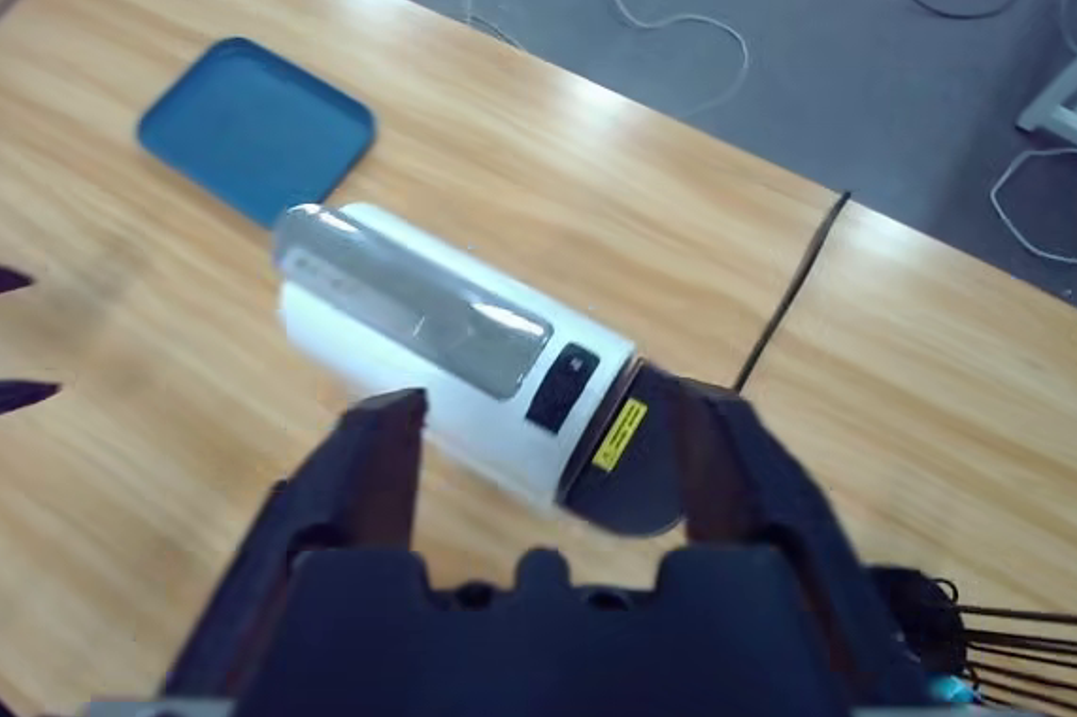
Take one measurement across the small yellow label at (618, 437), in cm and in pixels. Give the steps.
Real size ≈ 4.7 cm
Opposite edges: (600, 468), (639, 402)
Size in the image = √((639 - 600)² + (468 - 402)²) = 77 px
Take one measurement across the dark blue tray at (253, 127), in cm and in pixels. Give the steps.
Real size ≈ 16.7 cm
Opposite edges: (215, 193), (297, 68)
Size in the image = √((297 - 215)² + (193 - 68)²) = 149 px
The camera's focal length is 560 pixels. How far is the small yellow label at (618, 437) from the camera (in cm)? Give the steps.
Distance from the camera = focal length · real size / size in the image = 560 · 4.7 / 77 = 34.2 cm
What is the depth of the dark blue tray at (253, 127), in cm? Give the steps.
Distance from the camera = focal length · real size / size in the image = 560 · 16.7 / 149 = 62.8 cm
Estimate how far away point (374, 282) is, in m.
0.304
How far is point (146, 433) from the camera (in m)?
0.524
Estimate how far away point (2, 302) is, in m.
0.566
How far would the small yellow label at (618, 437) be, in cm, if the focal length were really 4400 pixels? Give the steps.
Distance from the camera = focal length · real size / size in the image = 4400 · 4.7 / 77 = 268.6 cm
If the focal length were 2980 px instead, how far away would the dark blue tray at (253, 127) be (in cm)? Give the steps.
Distance from the camera = focal length · real size / size in the image = 2980 · 16.7 / 149 = 334.0 cm
